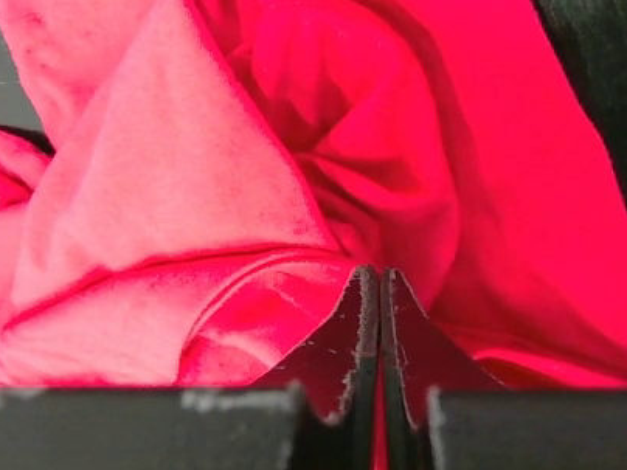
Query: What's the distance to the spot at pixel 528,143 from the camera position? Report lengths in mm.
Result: About 142 millimeters
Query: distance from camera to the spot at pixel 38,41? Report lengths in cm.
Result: About 20.9 centimeters
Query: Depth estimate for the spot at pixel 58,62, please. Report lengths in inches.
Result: About 8.3 inches
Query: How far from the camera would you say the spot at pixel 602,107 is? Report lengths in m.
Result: About 0.137 meters
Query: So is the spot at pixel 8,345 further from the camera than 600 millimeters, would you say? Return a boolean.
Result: False
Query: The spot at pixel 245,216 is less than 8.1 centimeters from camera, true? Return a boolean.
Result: False
